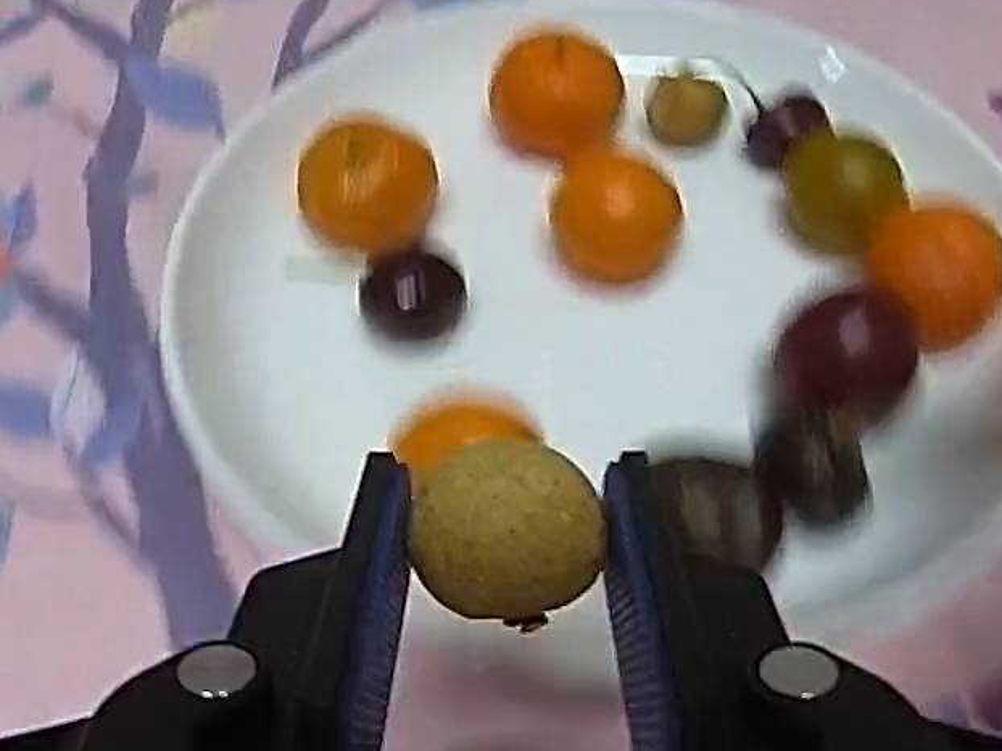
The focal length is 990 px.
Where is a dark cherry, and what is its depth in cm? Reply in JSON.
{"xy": [413, 297], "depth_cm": 26.6}
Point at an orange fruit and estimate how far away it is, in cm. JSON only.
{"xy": [939, 261], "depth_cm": 25.4}
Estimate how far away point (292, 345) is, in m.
0.276
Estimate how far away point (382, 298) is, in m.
0.266
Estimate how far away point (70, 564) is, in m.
0.234
